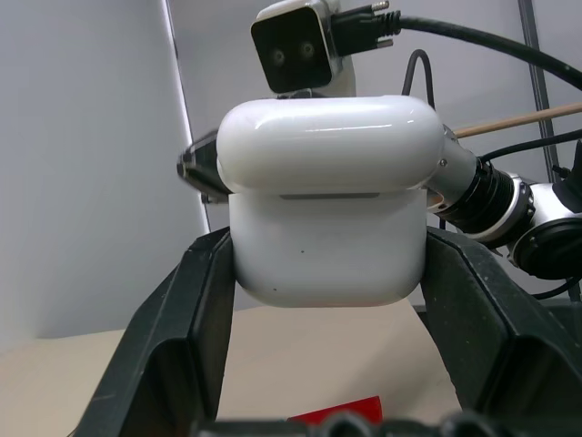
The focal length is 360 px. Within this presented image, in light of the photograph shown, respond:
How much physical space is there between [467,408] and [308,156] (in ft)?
0.198

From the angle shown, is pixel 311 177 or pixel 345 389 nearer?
pixel 311 177

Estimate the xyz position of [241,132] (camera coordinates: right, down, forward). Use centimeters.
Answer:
(-1.0, -1.8, 7.5)

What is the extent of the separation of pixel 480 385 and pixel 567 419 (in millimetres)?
14

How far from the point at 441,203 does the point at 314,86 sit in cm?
14.7

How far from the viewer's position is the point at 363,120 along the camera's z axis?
73mm

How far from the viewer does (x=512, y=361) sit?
6.1cm

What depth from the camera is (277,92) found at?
20.4cm

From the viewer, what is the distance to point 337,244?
86mm

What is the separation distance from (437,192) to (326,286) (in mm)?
213

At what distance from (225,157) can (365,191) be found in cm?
3.2

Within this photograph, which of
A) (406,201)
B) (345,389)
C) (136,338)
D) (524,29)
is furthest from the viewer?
(524,29)

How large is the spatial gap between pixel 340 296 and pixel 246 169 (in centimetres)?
3.8

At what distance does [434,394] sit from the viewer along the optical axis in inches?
11.21

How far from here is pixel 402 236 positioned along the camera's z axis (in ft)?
0.280

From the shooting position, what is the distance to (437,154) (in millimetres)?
76

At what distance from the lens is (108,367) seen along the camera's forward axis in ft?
0.195

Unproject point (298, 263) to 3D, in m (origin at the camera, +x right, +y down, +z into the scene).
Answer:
(0.002, 0.011, 0.088)

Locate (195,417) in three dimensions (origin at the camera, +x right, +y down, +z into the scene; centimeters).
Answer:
(-1.8, 3.8, 6.8)

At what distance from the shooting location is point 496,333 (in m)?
0.061

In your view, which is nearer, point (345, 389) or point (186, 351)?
point (186, 351)

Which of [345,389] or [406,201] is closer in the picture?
[406,201]

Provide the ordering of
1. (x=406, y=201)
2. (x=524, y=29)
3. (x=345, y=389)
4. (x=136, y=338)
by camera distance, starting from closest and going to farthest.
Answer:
(x=136, y=338) → (x=406, y=201) → (x=345, y=389) → (x=524, y=29)
